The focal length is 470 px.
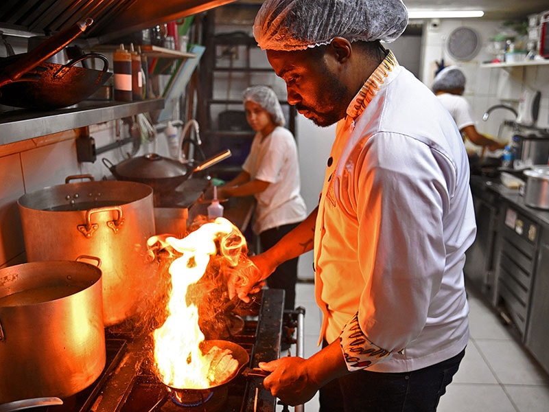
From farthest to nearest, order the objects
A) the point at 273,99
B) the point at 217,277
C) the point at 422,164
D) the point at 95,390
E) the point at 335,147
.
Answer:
1. the point at 273,99
2. the point at 217,277
3. the point at 335,147
4. the point at 95,390
5. the point at 422,164

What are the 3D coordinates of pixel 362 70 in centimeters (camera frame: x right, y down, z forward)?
(21, -32, 109)

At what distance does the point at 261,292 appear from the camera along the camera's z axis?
169 centimetres

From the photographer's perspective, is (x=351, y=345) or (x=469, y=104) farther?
(x=469, y=104)

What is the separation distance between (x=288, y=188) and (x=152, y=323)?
6.23 feet

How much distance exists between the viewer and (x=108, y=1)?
1.50 metres

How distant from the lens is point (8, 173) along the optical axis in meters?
1.42

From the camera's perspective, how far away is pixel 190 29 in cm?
425

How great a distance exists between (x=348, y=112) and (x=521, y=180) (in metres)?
3.11

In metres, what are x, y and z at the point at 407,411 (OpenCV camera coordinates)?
(0.35, 0.55, 1.24)

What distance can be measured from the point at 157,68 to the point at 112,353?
2.15 meters

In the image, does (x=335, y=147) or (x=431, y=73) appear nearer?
(x=335, y=147)

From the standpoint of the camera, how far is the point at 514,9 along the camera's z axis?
13.5 feet

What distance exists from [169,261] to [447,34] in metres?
4.40

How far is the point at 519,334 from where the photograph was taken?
3.13 meters

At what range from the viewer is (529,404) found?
255 centimetres

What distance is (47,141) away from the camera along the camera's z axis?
166 centimetres

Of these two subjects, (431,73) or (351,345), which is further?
(431,73)

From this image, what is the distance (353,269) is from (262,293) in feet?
1.99

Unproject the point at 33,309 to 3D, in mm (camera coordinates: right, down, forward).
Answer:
(-467, 201, 924)

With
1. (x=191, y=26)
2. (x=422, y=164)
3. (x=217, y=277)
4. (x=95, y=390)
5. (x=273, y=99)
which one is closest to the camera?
(x=422, y=164)

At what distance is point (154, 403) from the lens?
111 cm

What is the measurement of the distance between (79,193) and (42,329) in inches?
28.8
